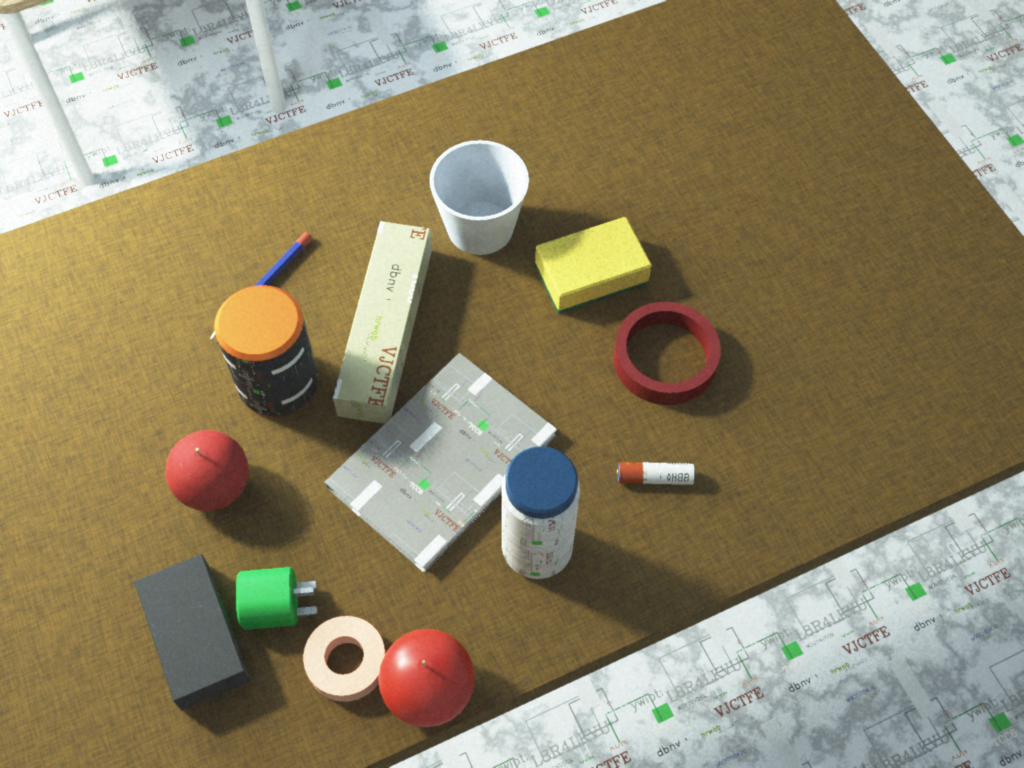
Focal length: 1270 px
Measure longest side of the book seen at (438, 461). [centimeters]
Looks like 17.4 cm.

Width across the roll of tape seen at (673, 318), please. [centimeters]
Probably around 9.3 cm.

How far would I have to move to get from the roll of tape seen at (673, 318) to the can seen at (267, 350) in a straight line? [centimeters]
37.8 cm

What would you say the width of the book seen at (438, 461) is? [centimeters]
Something like 12.0 cm.

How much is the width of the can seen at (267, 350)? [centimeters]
Looks like 7.1 cm.

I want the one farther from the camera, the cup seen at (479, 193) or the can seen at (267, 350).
The cup sits farther back.

